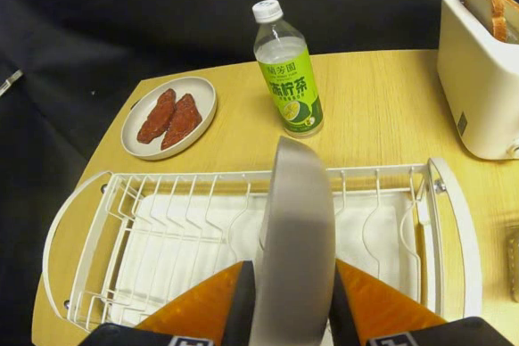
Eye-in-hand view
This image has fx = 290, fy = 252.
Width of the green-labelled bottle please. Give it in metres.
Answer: approx. 0.055 m
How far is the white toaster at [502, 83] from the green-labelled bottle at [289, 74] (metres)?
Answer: approx. 0.221 m
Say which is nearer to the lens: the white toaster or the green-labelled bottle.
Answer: the white toaster
